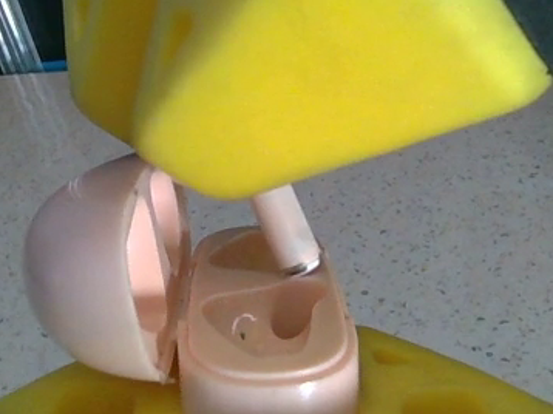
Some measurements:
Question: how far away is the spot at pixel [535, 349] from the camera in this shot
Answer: 26.9 cm.

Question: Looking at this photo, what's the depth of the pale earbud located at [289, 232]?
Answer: 7.7 cm.

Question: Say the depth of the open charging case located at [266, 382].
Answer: 6.0 cm.

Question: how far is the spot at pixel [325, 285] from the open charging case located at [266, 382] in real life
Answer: 1.9 cm.

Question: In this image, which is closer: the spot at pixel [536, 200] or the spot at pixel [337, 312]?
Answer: The spot at pixel [337, 312].

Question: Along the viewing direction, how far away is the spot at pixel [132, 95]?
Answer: 7.4 cm.

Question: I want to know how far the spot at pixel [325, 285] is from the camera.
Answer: 7.6 cm.

